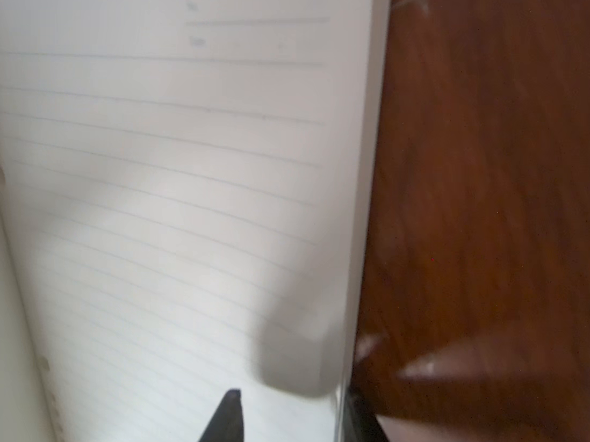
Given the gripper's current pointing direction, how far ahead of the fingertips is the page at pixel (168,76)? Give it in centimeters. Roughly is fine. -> Roughly 3 cm ahead of the tips.
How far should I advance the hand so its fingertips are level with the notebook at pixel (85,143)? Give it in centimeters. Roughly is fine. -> 4 cm along the approach axis.
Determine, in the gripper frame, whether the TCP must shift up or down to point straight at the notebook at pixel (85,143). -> Move the gripper up.
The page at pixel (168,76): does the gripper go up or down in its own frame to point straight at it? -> Move the gripper up.
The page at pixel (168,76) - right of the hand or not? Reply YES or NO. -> NO.
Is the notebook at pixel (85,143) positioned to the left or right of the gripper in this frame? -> Should be left.
